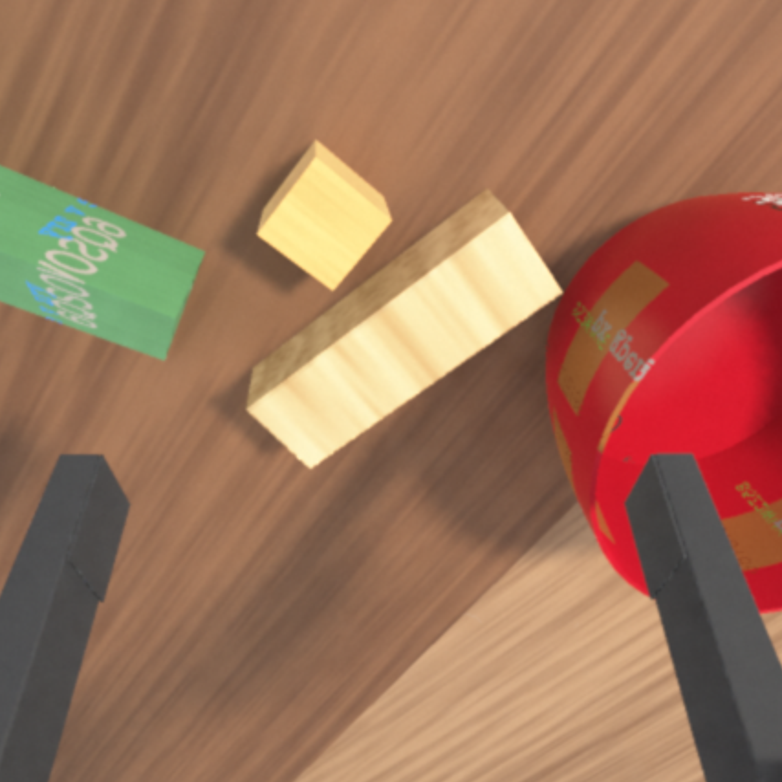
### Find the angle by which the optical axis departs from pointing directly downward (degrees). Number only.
30

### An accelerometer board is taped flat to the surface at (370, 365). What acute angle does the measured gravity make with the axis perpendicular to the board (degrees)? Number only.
0

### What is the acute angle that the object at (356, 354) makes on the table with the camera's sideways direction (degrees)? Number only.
37

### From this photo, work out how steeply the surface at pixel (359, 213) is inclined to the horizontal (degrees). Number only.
0

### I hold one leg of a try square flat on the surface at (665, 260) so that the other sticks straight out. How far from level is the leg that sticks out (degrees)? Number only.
5

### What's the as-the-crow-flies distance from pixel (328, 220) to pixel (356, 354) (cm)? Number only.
3

